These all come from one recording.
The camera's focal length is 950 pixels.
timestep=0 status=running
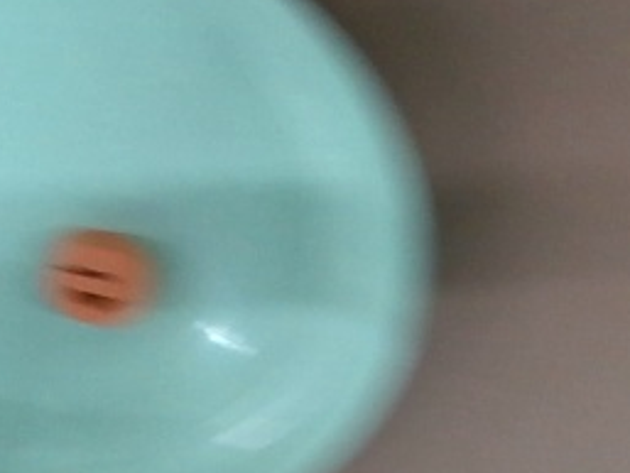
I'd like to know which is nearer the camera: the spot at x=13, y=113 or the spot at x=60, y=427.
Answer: The spot at x=13, y=113
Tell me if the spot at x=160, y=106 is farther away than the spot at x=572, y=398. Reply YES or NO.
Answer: NO
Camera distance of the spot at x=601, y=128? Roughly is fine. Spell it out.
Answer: Twenty-five centimetres
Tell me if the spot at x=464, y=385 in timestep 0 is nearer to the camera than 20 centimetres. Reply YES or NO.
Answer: NO
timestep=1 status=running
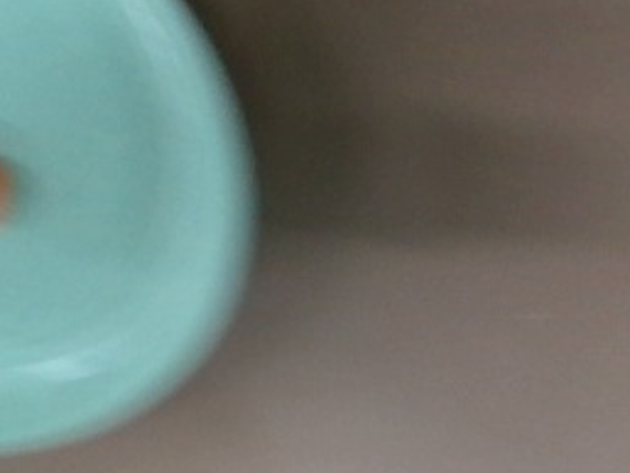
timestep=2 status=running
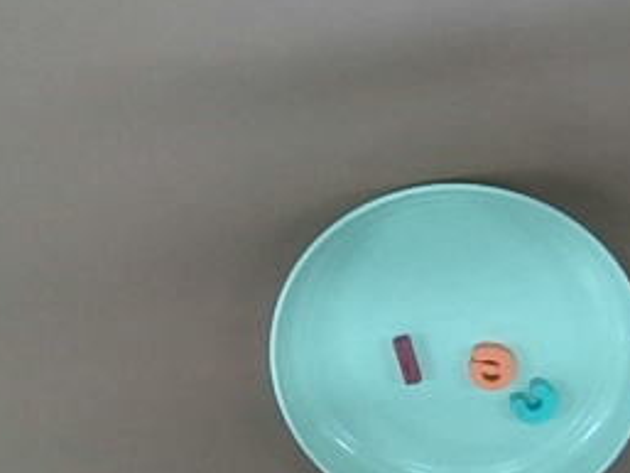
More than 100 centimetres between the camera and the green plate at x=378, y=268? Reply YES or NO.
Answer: NO
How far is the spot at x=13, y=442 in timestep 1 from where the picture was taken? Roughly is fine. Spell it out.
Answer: Thirty centimetres
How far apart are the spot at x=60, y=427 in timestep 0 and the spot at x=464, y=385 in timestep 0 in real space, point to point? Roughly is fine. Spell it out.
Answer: Twelve centimetres
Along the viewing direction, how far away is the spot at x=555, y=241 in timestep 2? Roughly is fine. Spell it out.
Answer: Forty-nine centimetres
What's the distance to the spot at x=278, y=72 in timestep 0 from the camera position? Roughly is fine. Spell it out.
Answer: Twenty-two centimetres
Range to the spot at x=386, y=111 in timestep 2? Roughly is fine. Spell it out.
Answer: Forty-nine centimetres
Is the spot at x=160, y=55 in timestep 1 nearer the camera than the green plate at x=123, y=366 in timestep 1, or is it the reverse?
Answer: The spot at x=160, y=55 in timestep 1
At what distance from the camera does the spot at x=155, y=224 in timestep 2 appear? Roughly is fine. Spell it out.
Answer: Fifty-three centimetres
